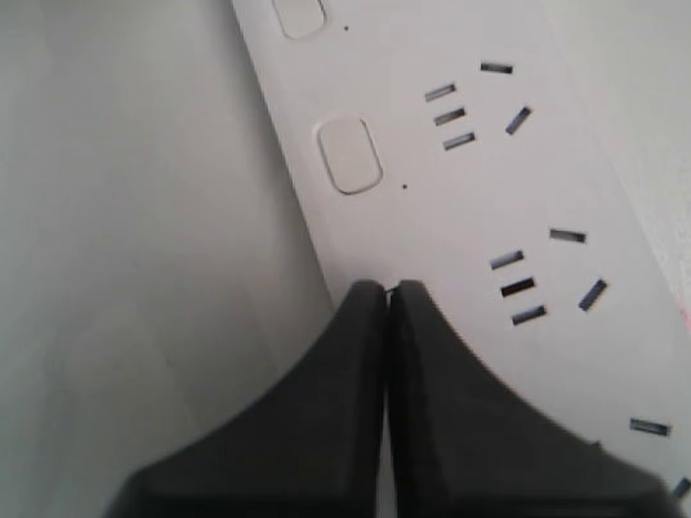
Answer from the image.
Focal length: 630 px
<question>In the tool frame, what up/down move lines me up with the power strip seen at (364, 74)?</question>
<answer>up: 42mm</answer>
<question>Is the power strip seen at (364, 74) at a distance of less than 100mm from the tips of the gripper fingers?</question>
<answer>yes</answer>
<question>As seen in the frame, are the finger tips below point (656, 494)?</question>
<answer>no</answer>
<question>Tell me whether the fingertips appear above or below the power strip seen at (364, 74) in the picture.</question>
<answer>below</answer>
